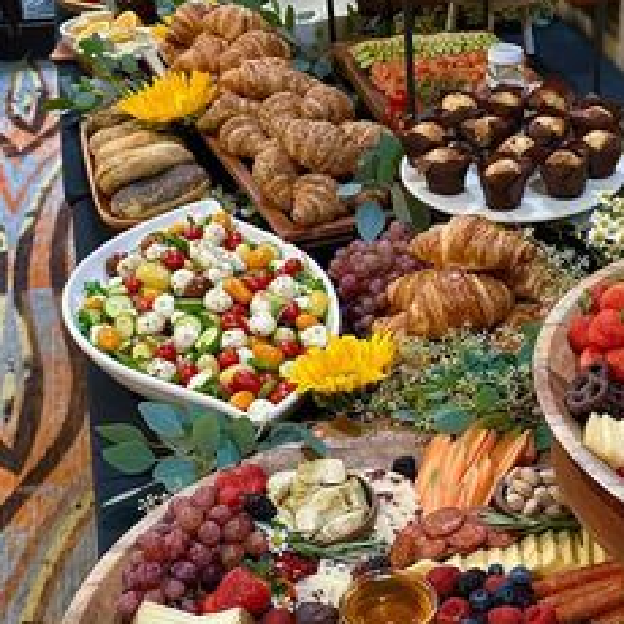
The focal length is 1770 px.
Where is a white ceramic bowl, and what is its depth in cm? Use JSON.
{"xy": [150, 381], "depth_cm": 195.1}
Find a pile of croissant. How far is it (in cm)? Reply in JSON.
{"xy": [269, 109], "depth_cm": 243.8}
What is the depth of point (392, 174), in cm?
228.4
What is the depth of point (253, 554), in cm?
168.5
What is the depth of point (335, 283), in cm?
215.1
